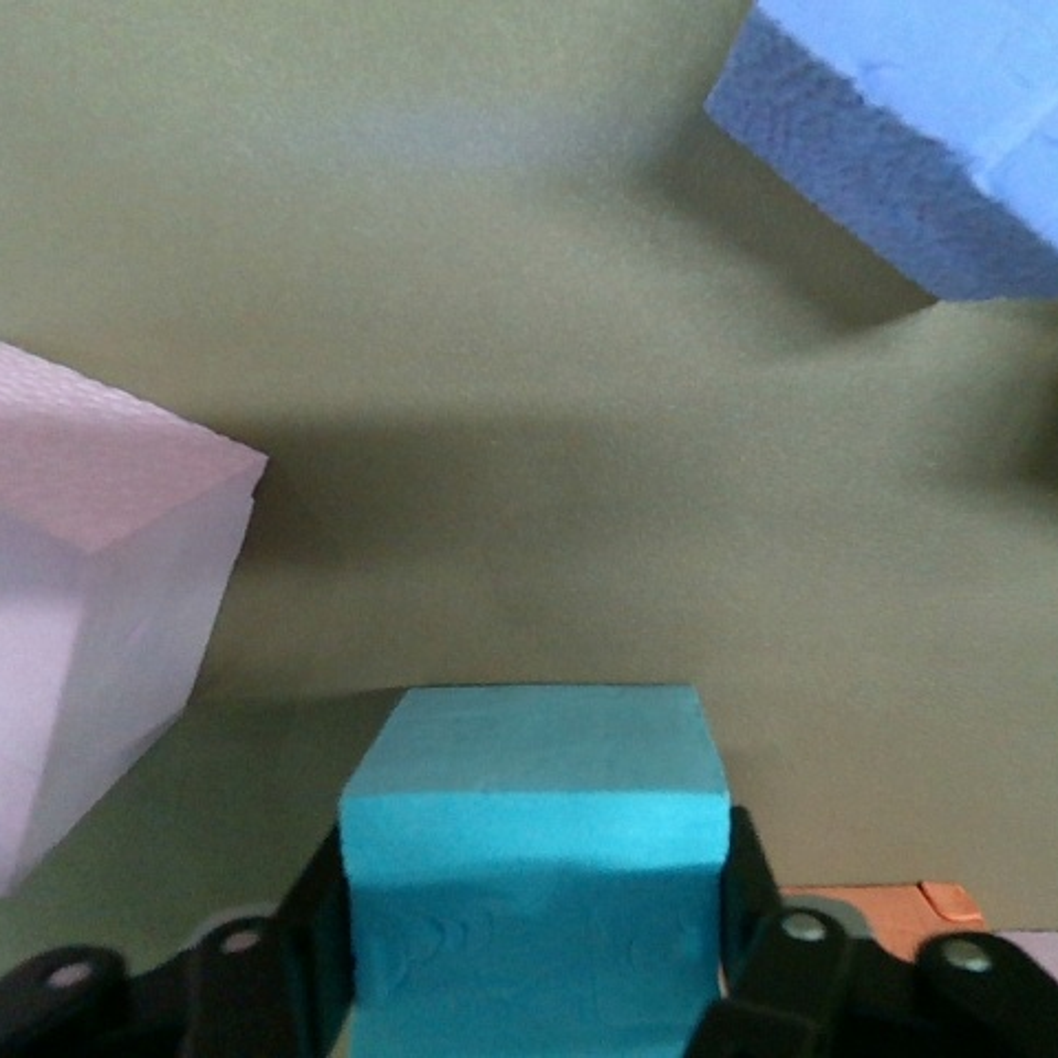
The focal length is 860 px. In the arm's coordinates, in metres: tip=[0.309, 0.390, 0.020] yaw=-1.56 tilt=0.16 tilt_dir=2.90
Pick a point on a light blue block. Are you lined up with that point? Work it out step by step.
Light blue block: at (532, 871)
Going straight down, the gripper lands at: (546, 843)
Offset right in the image ≈ 0.001 m
Offset up in the image ≈ 0.016 m, ignoring height (the point only appears below the landing spot because of the viewpoint)
Image right, in the arm's axes = (cos(yaw), sin(yaw)) = (cos(-1.56), sin(-1.56)) = (0.011, -1.000)
Image up, in the arm's axes = (-sin(yaw), cos(yaw)) = (1.000, 0.011)
Move = offset right * image right + offset up * image up = 0.001 * (0.011, -1.000) + 0.016 * (1.000, 0.011) = (0.016, -0.001) m
Goal = tip + move = (0.309, 0.390) + (0.016, -0.001) = (0.325, 0.389) m
Length of the move = sqrt(0.016^2 + (-0.001)^2) = 0.016 m
Lined up (within 0.02 m)? 0.016 < 0.02, so yes
